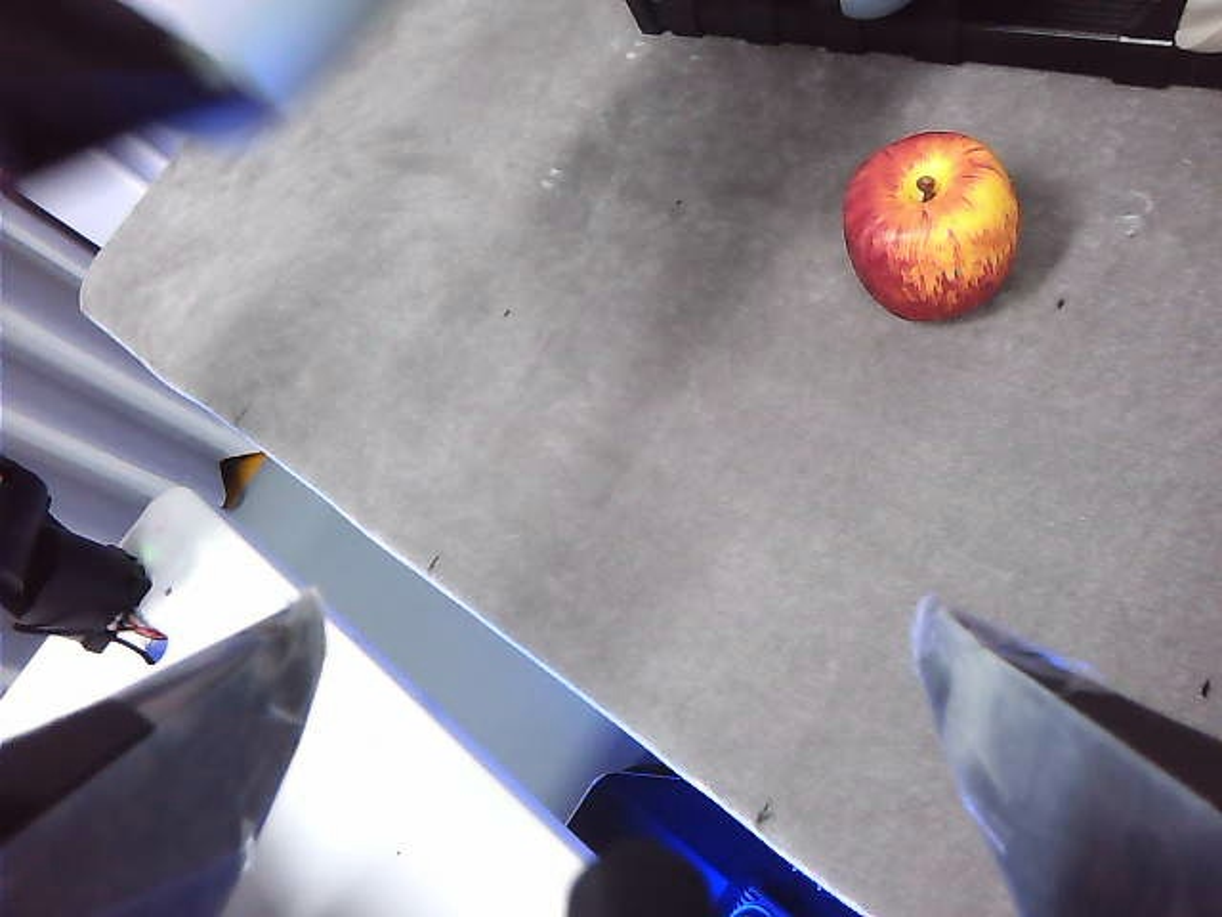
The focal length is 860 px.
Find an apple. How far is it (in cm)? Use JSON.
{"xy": [930, 205], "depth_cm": 34.9}
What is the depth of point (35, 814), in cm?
7.3
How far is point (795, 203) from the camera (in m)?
0.460
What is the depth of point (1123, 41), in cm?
38.8
